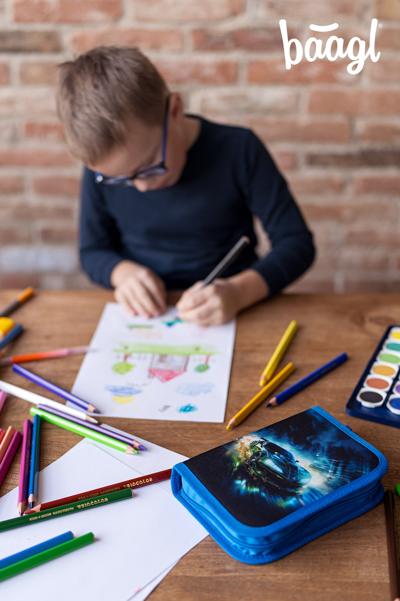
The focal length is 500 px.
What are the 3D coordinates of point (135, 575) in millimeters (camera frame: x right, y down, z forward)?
(-54, 230, 424)

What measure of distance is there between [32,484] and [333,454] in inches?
11.8

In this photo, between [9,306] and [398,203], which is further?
[398,203]

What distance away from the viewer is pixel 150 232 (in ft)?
3.57

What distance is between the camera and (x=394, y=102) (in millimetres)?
1350

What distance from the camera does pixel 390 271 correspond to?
156cm

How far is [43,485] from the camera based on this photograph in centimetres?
51

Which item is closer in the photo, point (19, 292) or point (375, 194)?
point (19, 292)

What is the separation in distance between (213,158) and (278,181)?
139mm

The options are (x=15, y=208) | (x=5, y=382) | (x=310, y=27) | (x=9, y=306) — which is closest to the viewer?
(x=5, y=382)

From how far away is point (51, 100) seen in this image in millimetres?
1407

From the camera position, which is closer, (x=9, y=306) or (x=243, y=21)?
(x=9, y=306)

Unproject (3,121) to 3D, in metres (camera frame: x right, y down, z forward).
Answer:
(-0.56, -0.51, 1.44)

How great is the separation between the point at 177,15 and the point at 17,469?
47.0 inches

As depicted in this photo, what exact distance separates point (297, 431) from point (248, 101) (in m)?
1.09

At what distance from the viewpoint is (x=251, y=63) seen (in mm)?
1330

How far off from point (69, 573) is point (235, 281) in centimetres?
54

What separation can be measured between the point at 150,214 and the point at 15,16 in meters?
0.73

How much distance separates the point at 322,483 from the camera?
0.45 metres

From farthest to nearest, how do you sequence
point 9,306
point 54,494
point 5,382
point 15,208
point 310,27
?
point 15,208
point 310,27
point 9,306
point 5,382
point 54,494

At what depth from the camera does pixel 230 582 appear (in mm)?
413

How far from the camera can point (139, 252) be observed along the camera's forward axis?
1120mm

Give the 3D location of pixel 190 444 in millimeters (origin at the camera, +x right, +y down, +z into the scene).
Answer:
(-10, 159, 558)
